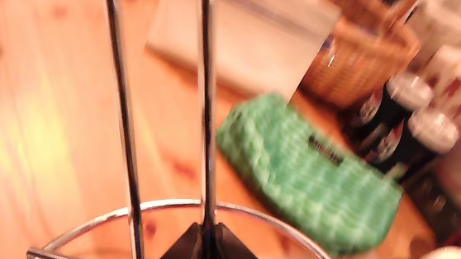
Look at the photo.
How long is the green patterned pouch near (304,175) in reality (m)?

0.213 m

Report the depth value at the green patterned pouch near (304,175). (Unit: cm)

43.9 cm

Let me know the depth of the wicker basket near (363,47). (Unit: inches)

20.2 in

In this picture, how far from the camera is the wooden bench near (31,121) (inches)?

15.1 in

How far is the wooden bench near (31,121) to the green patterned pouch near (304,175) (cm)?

30.5 cm

